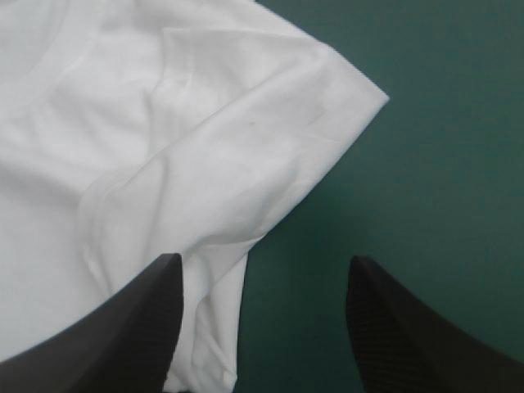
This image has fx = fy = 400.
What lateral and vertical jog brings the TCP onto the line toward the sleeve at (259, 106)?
Left 0.3 cm, then up 2.4 cm.

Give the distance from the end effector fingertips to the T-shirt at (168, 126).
~16.1 cm.

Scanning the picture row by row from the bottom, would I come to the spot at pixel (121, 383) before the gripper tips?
Yes.

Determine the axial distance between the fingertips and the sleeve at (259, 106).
~15.4 cm.

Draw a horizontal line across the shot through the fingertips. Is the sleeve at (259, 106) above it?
Yes.

